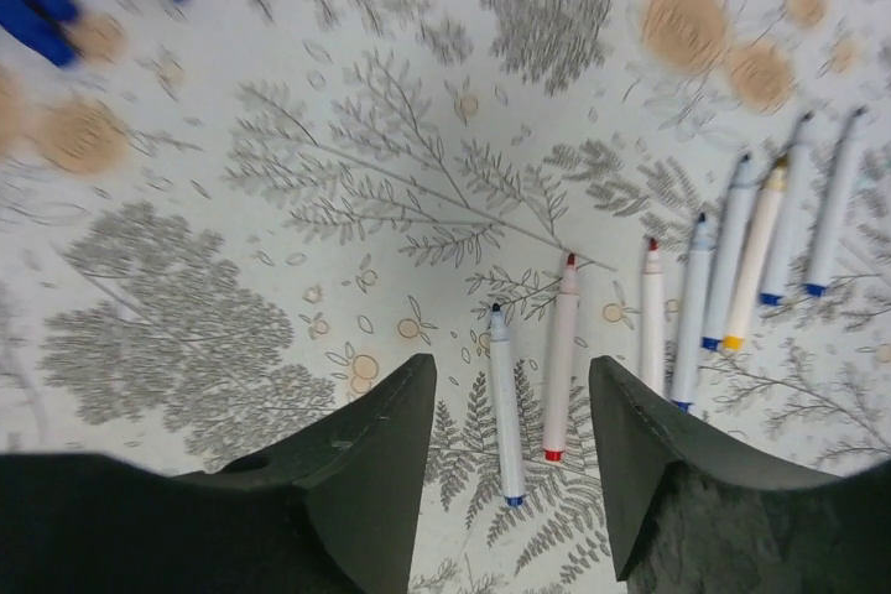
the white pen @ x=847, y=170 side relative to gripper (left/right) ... Right
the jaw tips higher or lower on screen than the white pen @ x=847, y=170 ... Lower
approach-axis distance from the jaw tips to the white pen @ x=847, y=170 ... 0.115 m
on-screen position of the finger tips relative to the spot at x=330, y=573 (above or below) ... Above
